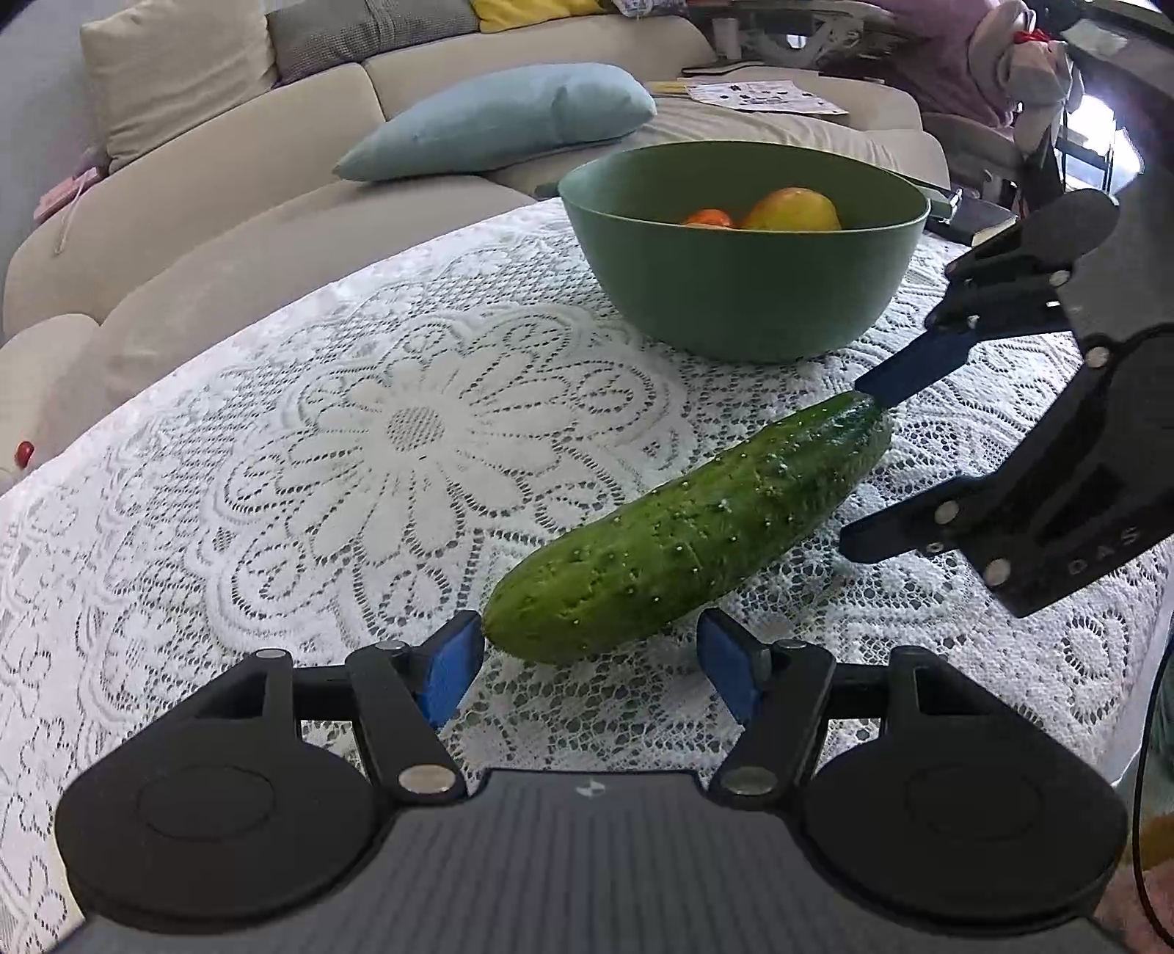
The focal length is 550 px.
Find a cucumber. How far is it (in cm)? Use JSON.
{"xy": [613, 581], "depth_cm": 13.5}
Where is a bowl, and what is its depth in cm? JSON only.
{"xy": [715, 293], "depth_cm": 20.9}
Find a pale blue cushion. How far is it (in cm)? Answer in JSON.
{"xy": [507, 117], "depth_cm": 59.9}
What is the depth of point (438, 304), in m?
0.35
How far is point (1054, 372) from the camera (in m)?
0.23
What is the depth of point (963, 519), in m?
0.12
